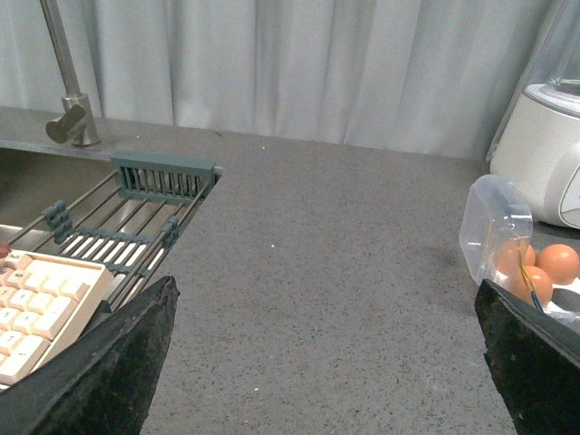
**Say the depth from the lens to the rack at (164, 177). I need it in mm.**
Approx. 640 millimeters.

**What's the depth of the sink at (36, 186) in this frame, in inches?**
Approx. 27.7 inches.

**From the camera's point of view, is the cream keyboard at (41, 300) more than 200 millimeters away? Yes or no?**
Yes.

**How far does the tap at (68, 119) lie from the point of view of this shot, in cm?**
Approx. 60.9 centimeters.

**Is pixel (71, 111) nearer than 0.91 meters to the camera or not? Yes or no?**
Yes.

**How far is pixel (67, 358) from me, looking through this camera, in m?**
Approx. 0.068 meters.

